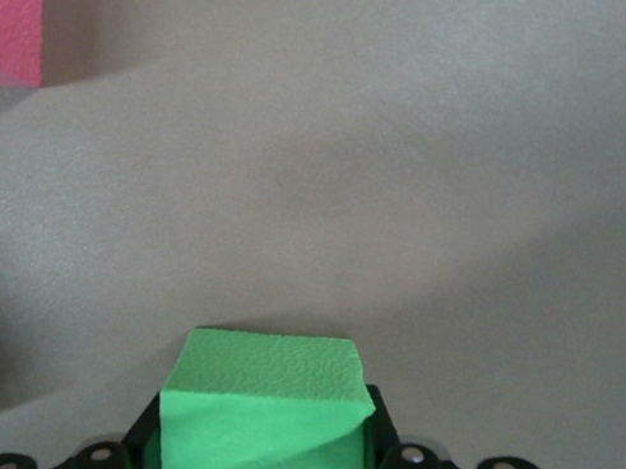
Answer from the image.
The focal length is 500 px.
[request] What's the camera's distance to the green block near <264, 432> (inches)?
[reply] 5.2 in.
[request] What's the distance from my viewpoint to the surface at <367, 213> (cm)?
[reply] 18.4 cm.
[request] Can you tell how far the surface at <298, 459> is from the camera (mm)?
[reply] 134 mm.
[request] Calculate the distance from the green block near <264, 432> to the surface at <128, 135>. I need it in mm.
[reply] 111 mm.
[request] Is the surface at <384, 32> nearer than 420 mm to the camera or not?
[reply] Yes.
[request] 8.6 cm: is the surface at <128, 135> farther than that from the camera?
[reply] Yes.
